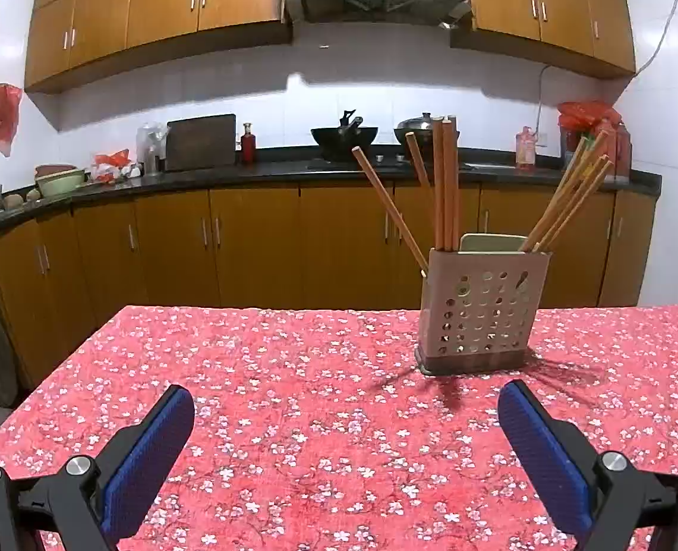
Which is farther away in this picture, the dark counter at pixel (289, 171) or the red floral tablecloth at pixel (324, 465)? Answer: The dark counter is the more distant one.
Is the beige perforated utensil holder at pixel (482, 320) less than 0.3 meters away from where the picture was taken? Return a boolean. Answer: false
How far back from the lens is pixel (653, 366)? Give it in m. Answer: Estimated at 0.345 meters.
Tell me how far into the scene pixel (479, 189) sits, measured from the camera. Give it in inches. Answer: Approximately 56.8 inches.
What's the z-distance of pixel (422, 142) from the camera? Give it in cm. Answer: Depth: 158.2 centimeters.
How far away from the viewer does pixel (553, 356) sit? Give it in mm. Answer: Depth: 402 millimeters.
